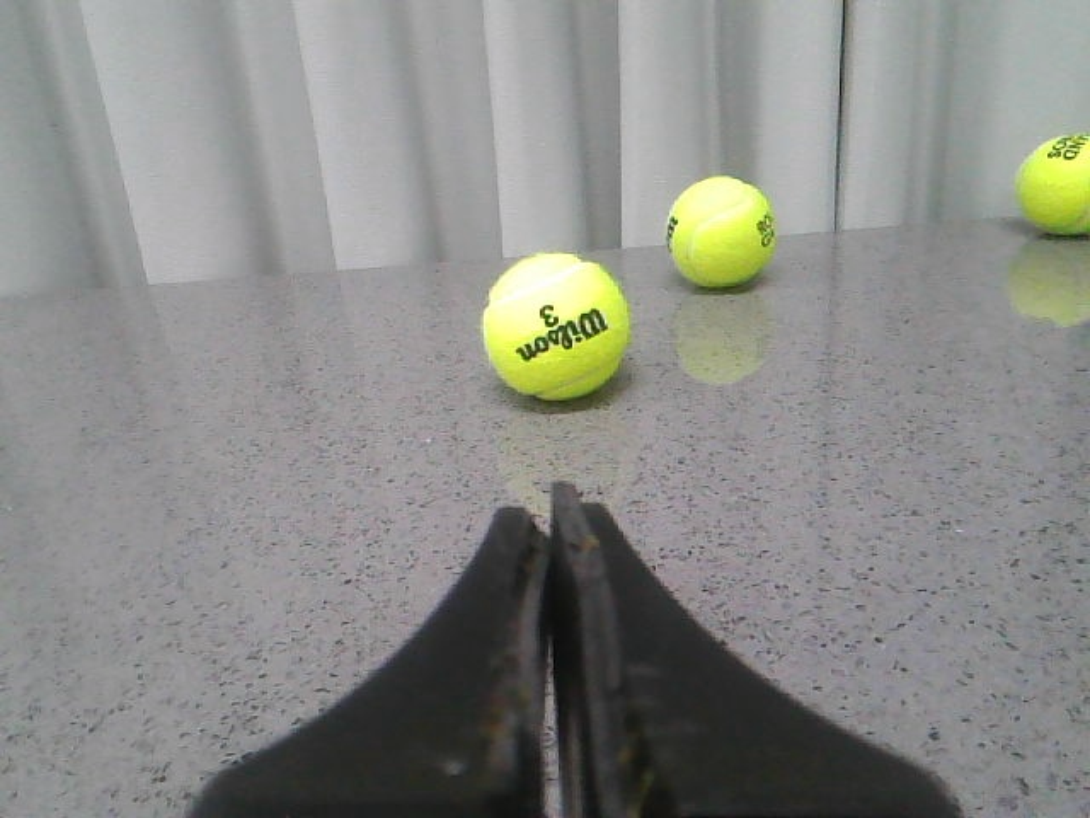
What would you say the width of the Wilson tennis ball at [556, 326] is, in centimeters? Around 6.8 centimeters, I'd say.
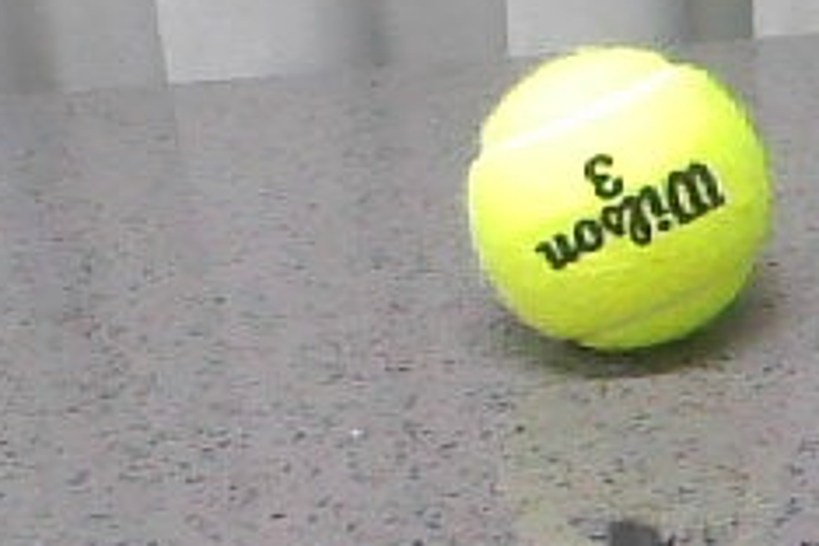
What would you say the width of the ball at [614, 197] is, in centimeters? Around 6.9 centimeters, I'd say.
